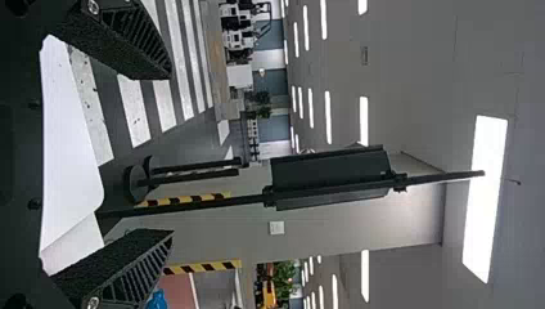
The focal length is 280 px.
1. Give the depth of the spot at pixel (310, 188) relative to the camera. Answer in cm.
162.5 centimeters
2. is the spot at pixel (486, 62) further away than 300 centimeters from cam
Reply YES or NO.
NO
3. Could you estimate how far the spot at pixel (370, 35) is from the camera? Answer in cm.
374.9 centimeters
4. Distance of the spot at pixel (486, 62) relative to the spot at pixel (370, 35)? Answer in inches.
82.4 inches
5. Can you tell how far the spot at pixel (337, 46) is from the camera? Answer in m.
5.333 meters
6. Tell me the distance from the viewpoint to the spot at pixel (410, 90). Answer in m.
2.895 meters
